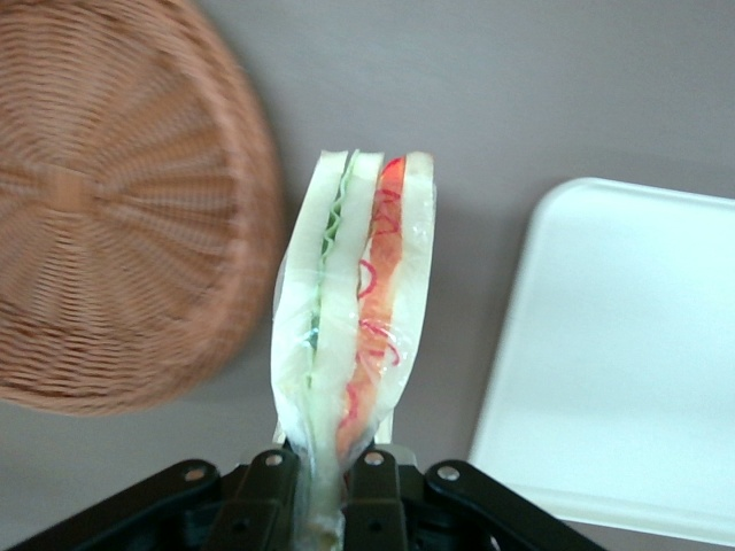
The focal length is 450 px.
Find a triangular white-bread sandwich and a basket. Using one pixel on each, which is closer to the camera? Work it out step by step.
Triangular white-bread sandwich: pixel (348, 320), depth ≈ 12.9 cm
Basket: pixel (141, 215), depth ≈ 29.7 cm
Depths: 12.9 < 29.7
Answer: triangular white-bread sandwich
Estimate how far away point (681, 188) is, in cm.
28.5
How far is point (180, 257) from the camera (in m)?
0.305
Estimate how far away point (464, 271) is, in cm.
31.0
